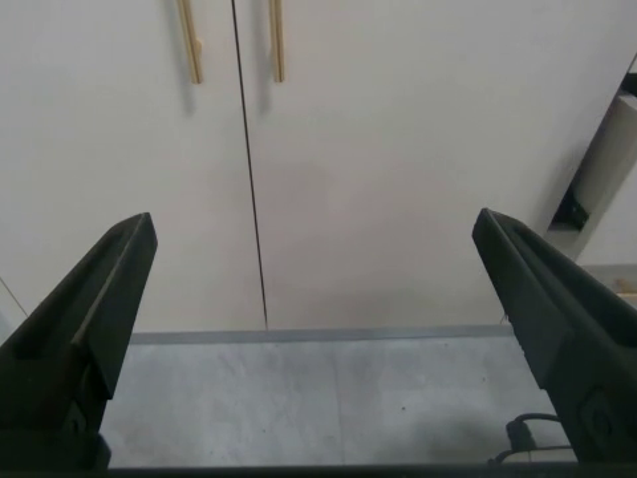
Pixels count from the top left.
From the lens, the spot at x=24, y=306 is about 24.9 inches away.
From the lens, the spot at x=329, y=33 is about 16.1 inches away.
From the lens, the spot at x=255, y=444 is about 27.2 inches away.
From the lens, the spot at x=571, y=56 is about 17.6 inches away.
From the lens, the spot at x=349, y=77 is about 17.3 inches away.
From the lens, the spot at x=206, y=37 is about 15.6 inches away.
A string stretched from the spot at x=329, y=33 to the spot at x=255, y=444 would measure 24.0 inches.
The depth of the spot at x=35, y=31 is 14.9 inches.
